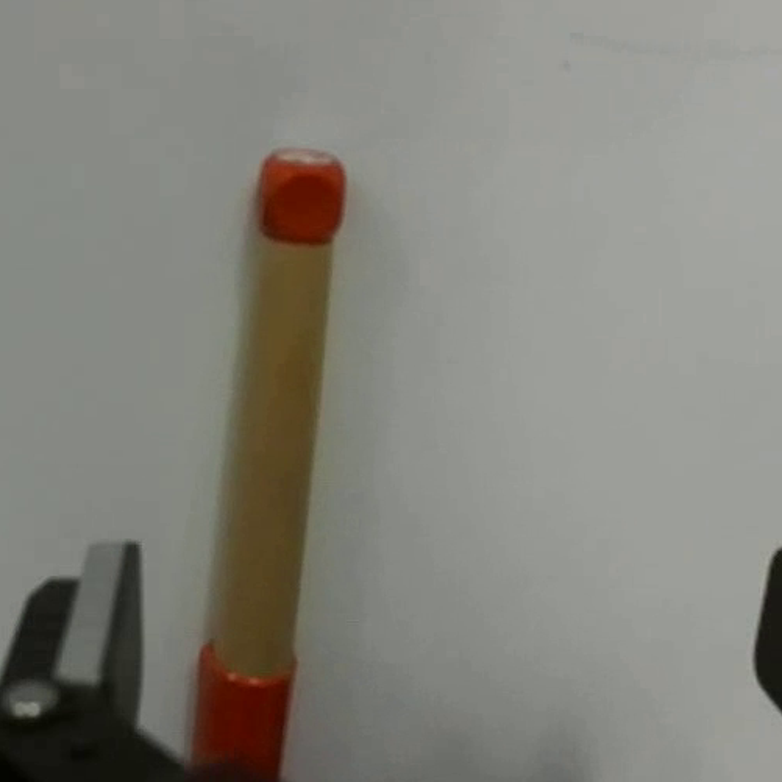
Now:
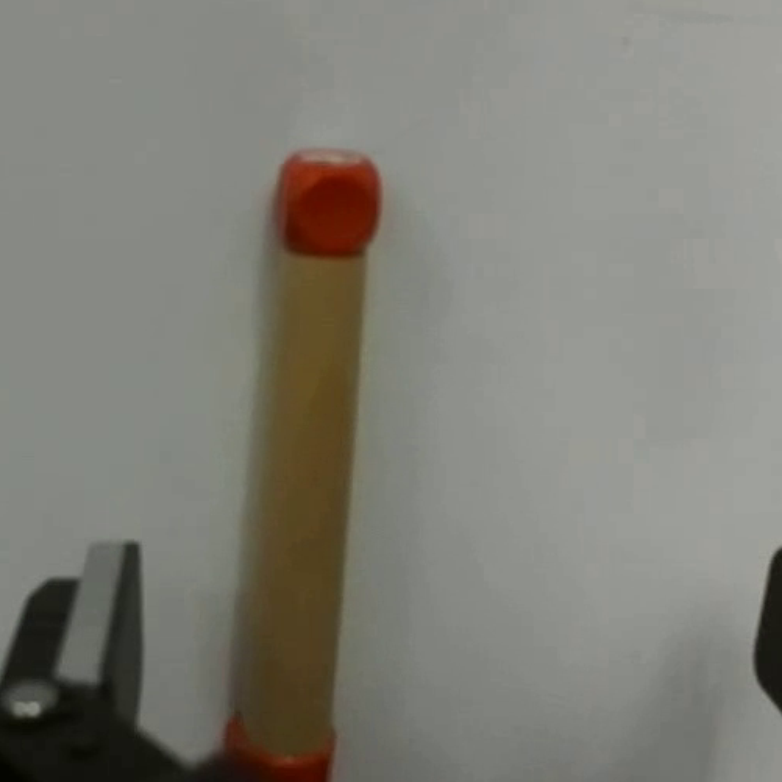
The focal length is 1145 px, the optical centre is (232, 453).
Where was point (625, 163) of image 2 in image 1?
[565, 170]
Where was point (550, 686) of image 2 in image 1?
[495, 638]
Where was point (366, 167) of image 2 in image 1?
[334, 167]
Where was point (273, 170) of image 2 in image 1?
[255, 167]
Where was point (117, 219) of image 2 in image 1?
[114, 206]
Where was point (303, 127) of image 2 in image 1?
[279, 130]
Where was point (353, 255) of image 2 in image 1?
[322, 243]
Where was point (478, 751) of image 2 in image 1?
[430, 695]
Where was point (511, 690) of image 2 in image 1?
[460, 641]
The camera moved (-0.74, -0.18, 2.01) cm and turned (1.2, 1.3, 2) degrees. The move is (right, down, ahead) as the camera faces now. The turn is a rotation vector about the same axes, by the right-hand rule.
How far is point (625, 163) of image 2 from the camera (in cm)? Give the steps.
In image 1: (565, 170)
Lens distortion: small
With the camera's turn undone = (565, 170) rotated by (-1.2, -1.3, -2) degrees = (526, 186)
Disparity in x = 526 − 625 = -99 px
Pixels from centre = 526 − 232 = 294 px
Depth = (focal length × move right − pixels from centre × move ahead) ÷ disparity = (1145 × (-0.74) − 294 × 2.01) ÷ (-99) = (-847.3 − 590.94) ÷ (-99) = -1438.24 ÷ (-99) = 14.5 cm
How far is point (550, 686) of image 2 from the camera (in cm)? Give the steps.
In image 1: (495, 638)
Lens distortion: small
With the camera's turn undone = (495, 638) rotated by (-1.2, -1.3, -2) degrees = (475, 653)
Disparity in x = 475 − 550 = -75 px
Pixels from centre = 475 − 232 = 243 px
Depth = (focal length × move right − pixels from centre × move ahead) ÷ disparity = (1145 × (-0.74) − 243 × 2.01) ÷ (-75) = (-847.3 − 488.43) ÷ (-75) = -1335.73 ÷ (-75) = 17.8 cm
